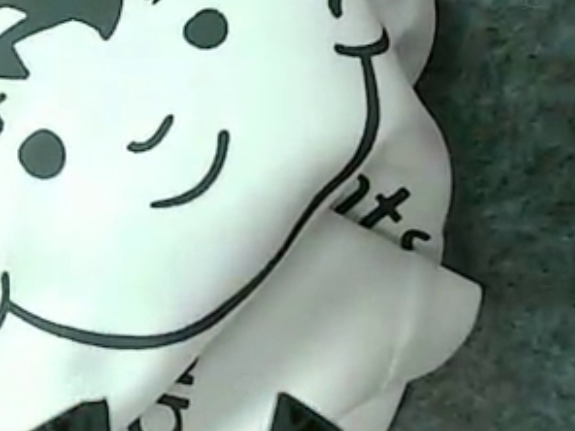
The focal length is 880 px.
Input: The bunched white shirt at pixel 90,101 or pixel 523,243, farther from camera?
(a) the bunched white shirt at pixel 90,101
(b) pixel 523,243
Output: b
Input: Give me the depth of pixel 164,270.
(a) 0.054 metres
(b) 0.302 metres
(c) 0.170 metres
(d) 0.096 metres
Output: c
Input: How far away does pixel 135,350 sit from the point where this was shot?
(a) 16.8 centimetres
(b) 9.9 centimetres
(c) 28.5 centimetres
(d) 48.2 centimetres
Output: a
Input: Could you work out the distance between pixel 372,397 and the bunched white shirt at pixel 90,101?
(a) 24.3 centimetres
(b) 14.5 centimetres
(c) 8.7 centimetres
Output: c
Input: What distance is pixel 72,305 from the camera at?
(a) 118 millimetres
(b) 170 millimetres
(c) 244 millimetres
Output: b
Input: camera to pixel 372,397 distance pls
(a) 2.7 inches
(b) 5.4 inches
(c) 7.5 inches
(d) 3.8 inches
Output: c
